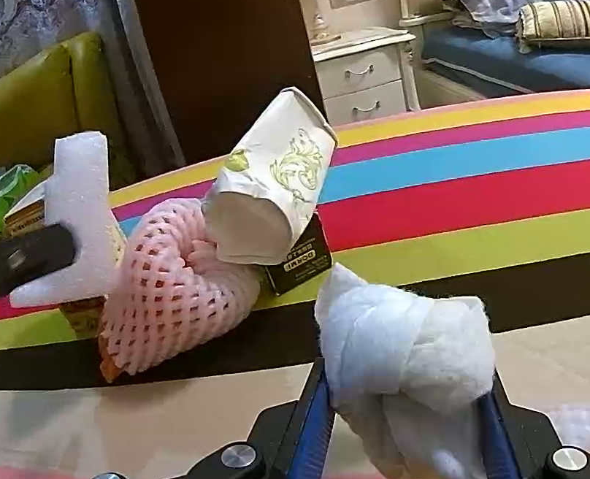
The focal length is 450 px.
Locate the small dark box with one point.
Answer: <301, 266>
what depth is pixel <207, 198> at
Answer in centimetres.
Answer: 21.5 cm
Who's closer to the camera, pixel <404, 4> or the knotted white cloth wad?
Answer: The knotted white cloth wad
